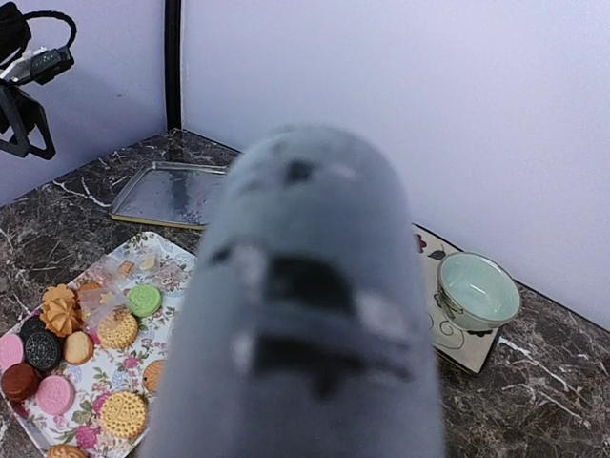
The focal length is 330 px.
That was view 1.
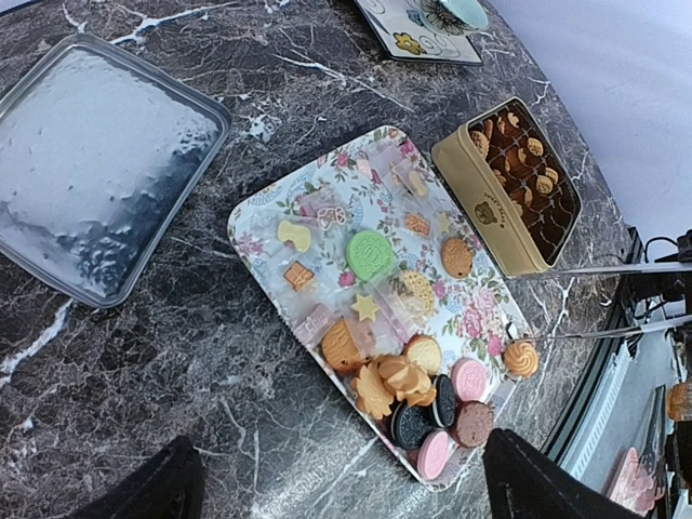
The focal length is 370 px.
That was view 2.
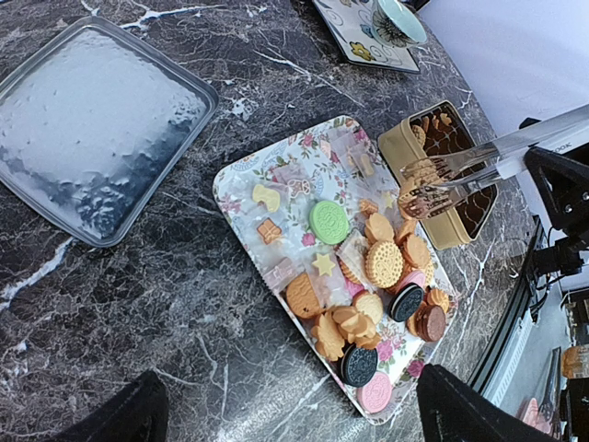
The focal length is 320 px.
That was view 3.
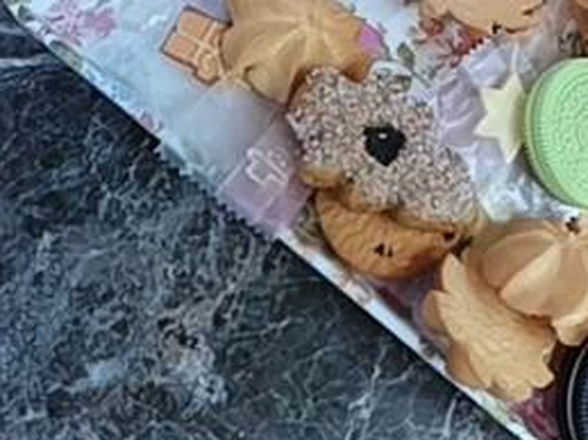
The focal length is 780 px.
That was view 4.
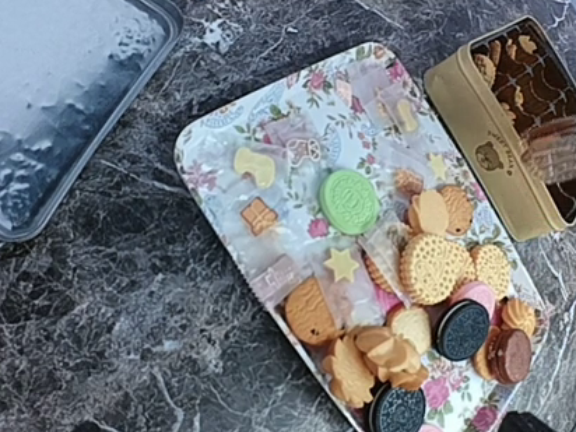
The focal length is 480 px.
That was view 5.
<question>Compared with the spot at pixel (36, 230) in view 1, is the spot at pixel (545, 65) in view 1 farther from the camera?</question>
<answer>Nope.</answer>
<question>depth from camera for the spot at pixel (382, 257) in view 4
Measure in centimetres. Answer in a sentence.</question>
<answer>The distance from the camera to the spot at pixel (382, 257) in view 4 is 20.5 centimeters.</answer>
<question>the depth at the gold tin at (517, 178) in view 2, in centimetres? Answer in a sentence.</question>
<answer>The distance from the camera to the gold tin at (517, 178) in view 2 is 39.0 centimeters.</answer>
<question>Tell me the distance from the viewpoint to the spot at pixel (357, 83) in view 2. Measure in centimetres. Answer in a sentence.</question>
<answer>The spot at pixel (357, 83) in view 2 is at a depth of 36.9 centimeters.</answer>
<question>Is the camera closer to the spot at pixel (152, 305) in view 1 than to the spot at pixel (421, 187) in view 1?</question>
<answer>Yep.</answer>
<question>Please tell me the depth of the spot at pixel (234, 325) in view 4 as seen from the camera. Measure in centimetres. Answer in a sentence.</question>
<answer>The spot at pixel (234, 325) in view 4 appears at a camera distance of 20.3 centimeters.</answer>
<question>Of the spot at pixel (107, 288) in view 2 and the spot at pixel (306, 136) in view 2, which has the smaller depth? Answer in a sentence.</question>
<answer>Weighing the spot at pixel (107, 288) in view 2 against the spot at pixel (306, 136) in view 2 for camera distance, the nearer is the spot at pixel (107, 288) in view 2.</answer>
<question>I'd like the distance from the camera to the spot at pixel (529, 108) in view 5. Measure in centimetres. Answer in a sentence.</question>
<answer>The photo places the spot at pixel (529, 108) in view 5 at a depth of 40.0 centimeters.</answer>
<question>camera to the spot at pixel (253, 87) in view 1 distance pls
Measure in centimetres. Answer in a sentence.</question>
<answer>The camera is separated from the spot at pixel (253, 87) in view 1 by 63.6 centimeters.</answer>
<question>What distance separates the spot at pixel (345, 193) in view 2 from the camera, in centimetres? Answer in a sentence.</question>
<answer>The spot at pixel (345, 193) in view 2 is at a depth of 31.8 centimeters.</answer>
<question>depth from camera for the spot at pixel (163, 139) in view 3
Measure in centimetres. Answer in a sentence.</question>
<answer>From where the picture was taken, the spot at pixel (163, 139) in view 3 is about 25.5 centimeters away.</answer>
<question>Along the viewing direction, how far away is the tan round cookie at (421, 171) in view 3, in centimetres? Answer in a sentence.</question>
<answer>The tan round cookie at (421, 171) in view 3 appears at a camera distance of 28.4 centimeters.</answer>
